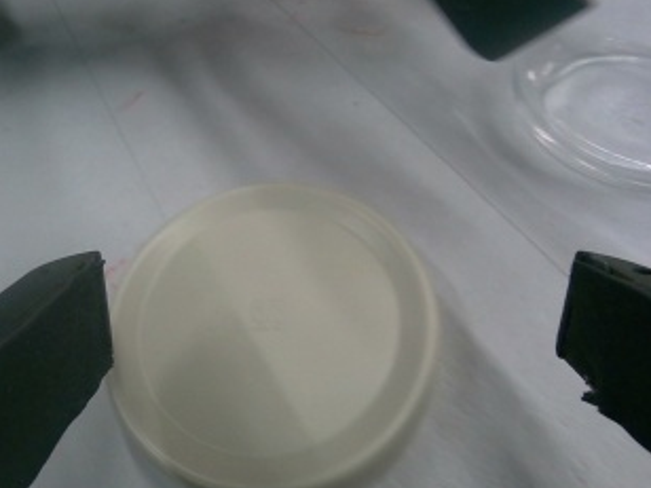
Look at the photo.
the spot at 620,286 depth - 0.076 m
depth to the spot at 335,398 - 0.119 m
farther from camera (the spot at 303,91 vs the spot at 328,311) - The spot at 303,91
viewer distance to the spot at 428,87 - 0.182 m
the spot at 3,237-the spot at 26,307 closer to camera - The spot at 26,307
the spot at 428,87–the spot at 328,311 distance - 0.103 m
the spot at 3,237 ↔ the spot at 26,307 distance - 0.108 m
